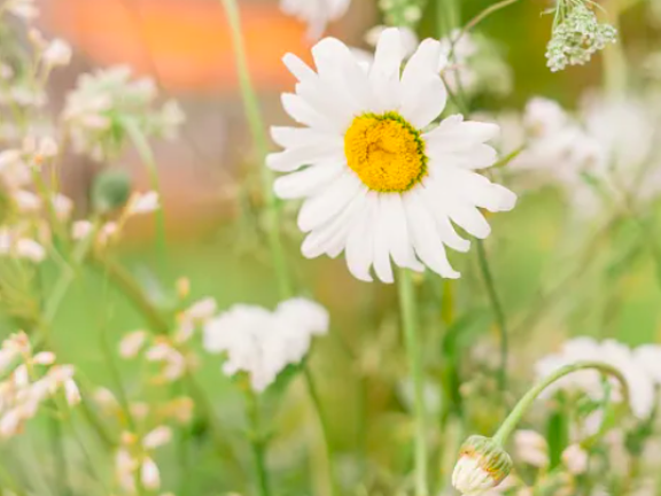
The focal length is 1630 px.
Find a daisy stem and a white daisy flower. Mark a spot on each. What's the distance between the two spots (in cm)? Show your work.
Daisy stem: at (419, 438), depth ≈ 37.9 cm
White daisy flower: at (382, 160), depth ≈ 33.5 cm
Offset across the image ≈ 6.6 cm
Depth offset = 37.9 - 33.5 = 4.4 cm
Total distance = sqrt(offset across the image^2 + depth offset^2) = sqrt(6.6^2 + 4.4^2) = 7.9 cm
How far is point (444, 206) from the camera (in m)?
0.33
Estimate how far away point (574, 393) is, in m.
0.39
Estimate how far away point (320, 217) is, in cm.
33.7
